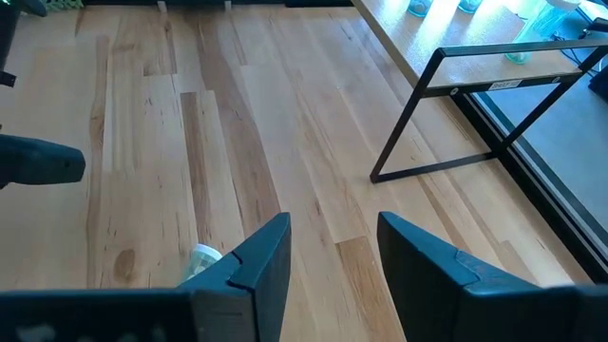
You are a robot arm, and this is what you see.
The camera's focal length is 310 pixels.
**Along the viewing direction, how far away is the spot at (471, 277)? No need to be exact.**
around 6 cm

**What's the z-distance of the spot at (273, 116) from the camera? No need to be exact.**
around 41 cm

**Give me the depth of the spot at (362, 140). No need to be exact.**
around 41 cm

